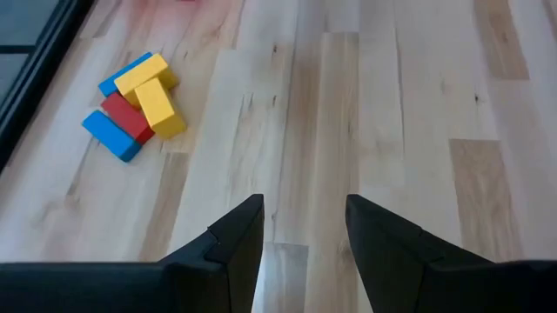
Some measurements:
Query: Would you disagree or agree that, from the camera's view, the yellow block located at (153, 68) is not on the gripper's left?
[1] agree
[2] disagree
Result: 2
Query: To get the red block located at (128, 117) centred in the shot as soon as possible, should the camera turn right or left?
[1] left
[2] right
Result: 1
